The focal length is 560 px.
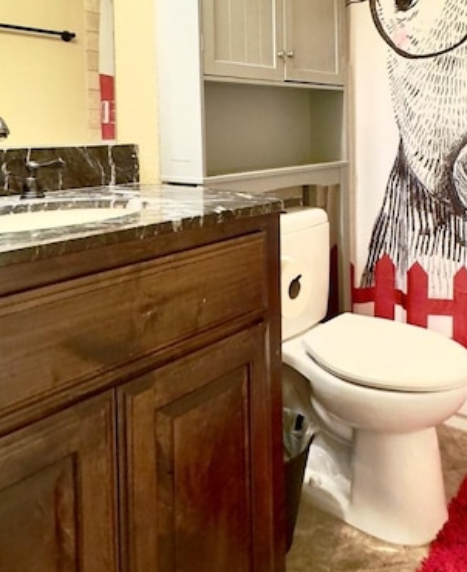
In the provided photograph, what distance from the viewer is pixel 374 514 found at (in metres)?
1.52

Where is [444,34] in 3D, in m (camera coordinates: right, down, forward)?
(0.69, -0.83, 1.65)

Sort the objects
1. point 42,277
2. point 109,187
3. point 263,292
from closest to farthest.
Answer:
point 42,277 → point 263,292 → point 109,187

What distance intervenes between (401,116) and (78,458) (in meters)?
1.51

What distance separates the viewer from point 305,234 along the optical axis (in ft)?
5.41

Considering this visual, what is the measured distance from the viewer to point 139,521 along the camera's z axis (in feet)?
2.99

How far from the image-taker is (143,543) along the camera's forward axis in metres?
0.92

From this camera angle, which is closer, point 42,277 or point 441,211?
point 42,277

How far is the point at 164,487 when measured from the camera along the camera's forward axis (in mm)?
936

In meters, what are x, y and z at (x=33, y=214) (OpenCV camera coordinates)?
(-0.37, -0.15, 1.15)

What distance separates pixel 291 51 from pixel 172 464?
1.30 m

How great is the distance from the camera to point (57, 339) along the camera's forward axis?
0.77 metres

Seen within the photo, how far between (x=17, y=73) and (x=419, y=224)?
1.29m

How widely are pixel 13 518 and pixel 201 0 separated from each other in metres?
1.24

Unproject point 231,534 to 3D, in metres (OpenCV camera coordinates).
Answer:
(0.01, 0.43, 1.08)

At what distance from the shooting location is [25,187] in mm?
1321

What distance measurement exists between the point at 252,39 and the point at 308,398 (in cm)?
109

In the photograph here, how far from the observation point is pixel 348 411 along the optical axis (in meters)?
1.43

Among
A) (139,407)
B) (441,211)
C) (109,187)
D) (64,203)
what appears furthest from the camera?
(441,211)

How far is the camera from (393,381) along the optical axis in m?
1.33

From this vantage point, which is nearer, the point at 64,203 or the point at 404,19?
the point at 64,203

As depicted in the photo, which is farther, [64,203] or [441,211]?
[441,211]

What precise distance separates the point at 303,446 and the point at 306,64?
3.88 feet
